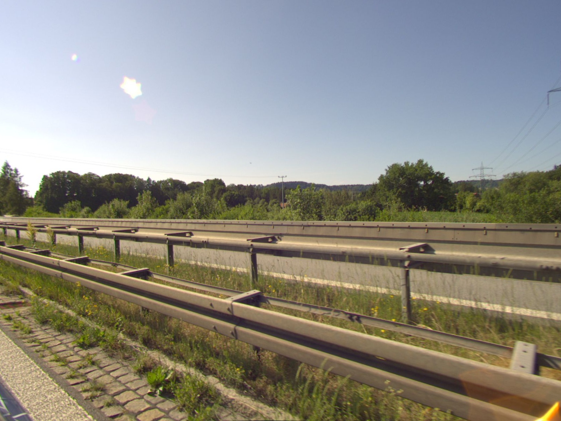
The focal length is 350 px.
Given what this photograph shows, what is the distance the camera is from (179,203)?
98.9ft

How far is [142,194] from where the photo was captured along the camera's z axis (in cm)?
3543

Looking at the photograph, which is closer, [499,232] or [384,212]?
[499,232]

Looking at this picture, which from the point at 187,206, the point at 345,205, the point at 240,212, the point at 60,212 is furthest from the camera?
the point at 60,212

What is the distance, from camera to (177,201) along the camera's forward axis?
1231 inches

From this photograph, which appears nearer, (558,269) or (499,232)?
(558,269)

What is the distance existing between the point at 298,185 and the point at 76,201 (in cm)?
4324

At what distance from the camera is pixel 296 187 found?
839 inches

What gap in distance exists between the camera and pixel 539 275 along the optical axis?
116 inches

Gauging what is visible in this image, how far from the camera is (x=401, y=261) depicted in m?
3.35

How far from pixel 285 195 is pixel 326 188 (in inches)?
106

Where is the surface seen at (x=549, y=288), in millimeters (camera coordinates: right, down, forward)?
(1985, 563, 2657)

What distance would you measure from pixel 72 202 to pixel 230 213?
36.5 m

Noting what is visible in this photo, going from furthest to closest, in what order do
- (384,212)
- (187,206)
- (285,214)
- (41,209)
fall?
(41,209) → (187,206) → (285,214) → (384,212)

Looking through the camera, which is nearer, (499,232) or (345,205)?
(499,232)

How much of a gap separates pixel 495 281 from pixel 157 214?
104ft

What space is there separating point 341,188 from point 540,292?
59.3ft

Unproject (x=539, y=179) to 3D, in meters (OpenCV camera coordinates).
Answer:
(57.59, -6.65, 79.86)

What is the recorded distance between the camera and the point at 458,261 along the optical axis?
292 centimetres

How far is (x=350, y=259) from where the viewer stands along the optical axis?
13.3ft

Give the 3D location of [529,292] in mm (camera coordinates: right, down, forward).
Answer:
(2109, 676, 3035)

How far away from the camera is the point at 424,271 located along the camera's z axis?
10.8 feet

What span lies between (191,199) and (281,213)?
9.61m
